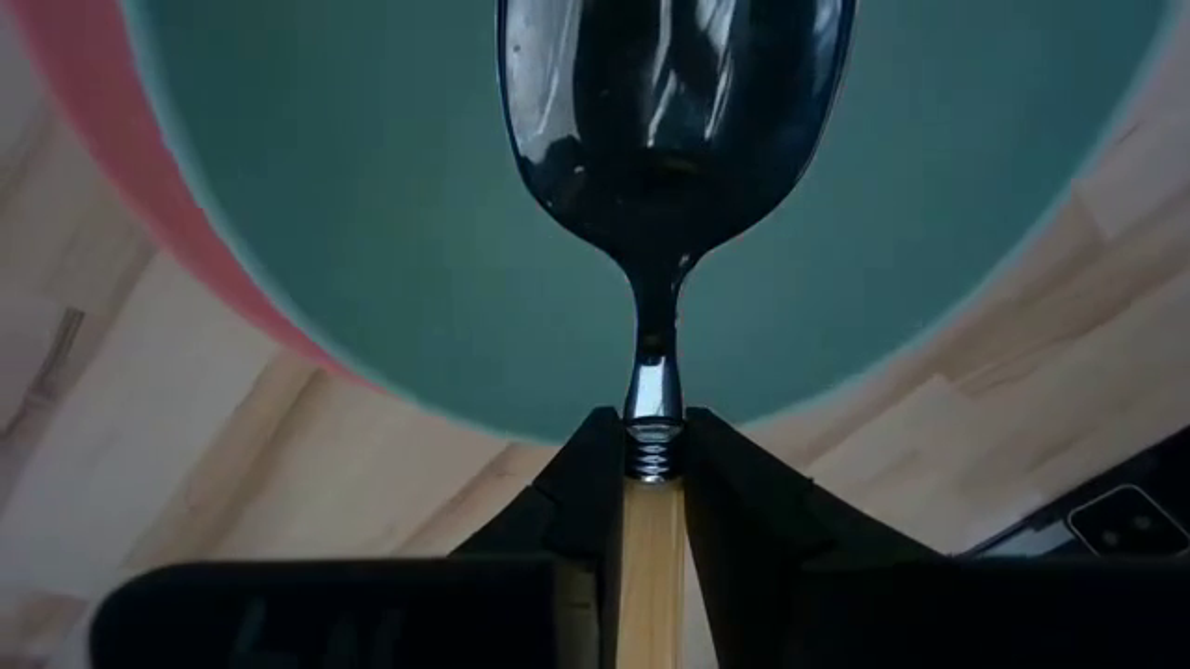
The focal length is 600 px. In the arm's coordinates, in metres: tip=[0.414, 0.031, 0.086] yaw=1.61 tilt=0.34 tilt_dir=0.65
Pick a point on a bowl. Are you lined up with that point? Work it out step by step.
Bowl: pixel (324, 99)
Going straight down, the gripper lands at: (655, 445)
Offset right in the picture ≈ -0.051 m
Offset up in the picture ≈ 0.052 m
Picture right, in the arm's axes = (cos(yaw), sin(yaw)) = (cos(1.61), sin(1.61)) = (-0.039, 0.999)
Picture up, in the arm's axes = (-sin(yaw), cos(yaw)) = (-0.999, -0.039)
Move = offset right · picture right + offset up · picture up = -0.051 · (-0.039, 0.999) + 0.052 · (-0.999, -0.039) = (-0.050, -0.053) m
Goal = tip + move = (0.414, 0.031) + (-0.050, -0.053) = (0.364, -0.022) m
Distance to move = √((-0.050)² + (-0.053)²) = 0.073 m
Lined up (within 0.02 m)? 0.073 ≥ 0.02, so no
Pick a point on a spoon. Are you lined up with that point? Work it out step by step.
Spoon: pixel (666, 93)
Going straight down, the gripper lands at: (655, 445)
Offset right in the picture ≈ 0.002 m
Offset up in the picture ≈ 0.057 m
Picture right, in the arm's axes = (cos(yaw), sin(yaw)) = (cos(1.61), sin(1.61)) = (-0.039, 0.999)
Picture up, in the arm's axes = (-sin(yaw), cos(yaw)) = (-0.999, -0.039)
Move = offset right · picture right + offset up · picture up = 0.002 · (-0.039, 0.999) + 0.057 · (-0.999, -0.039) = (-0.057, 0.000) m
Goal = tip + move = (0.414, 0.031) + (-0.057, 0.000) = (0.357, 0.031) m
Distance to move = √((-0.057)² + 0.000²) = 0.057 m
Lined up (within 0.02 m)? 0.057 ≥ 0.02, so no
